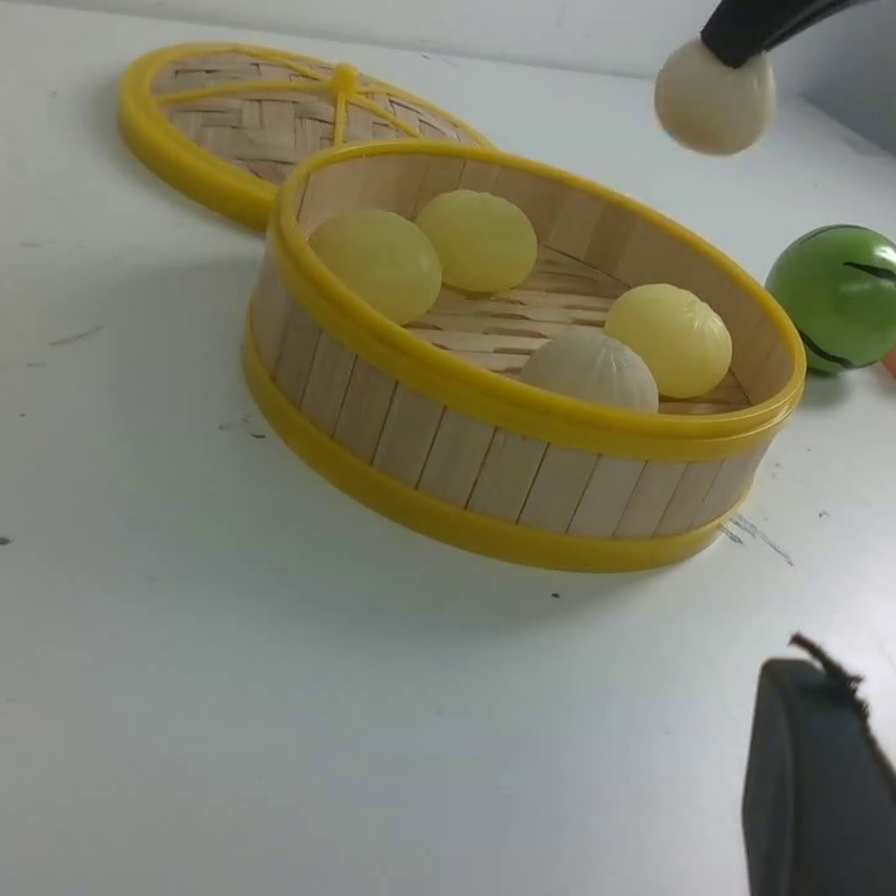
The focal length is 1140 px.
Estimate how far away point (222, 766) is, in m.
0.296
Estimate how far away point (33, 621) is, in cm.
31.5
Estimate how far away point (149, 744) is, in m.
0.295
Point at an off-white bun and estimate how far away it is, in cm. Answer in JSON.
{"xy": [713, 97], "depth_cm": 48.7}
